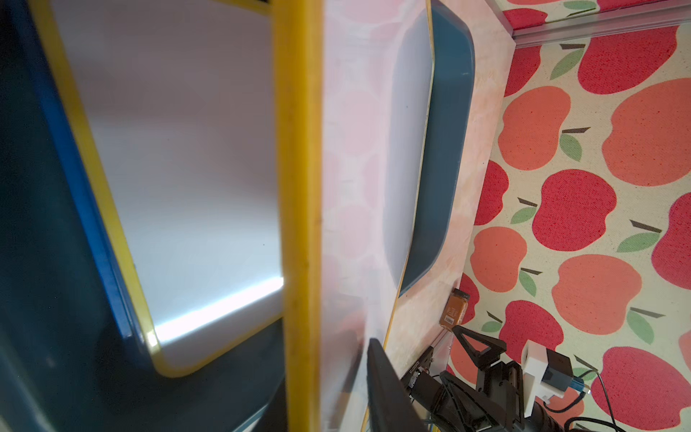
- depth reading for the brown spice jar located at x=454, y=310: 65.7 cm
- estimated depth of pixel x=534, y=219: 63.0 cm
- viewer distance to pixel x=494, y=220: 69.5 cm
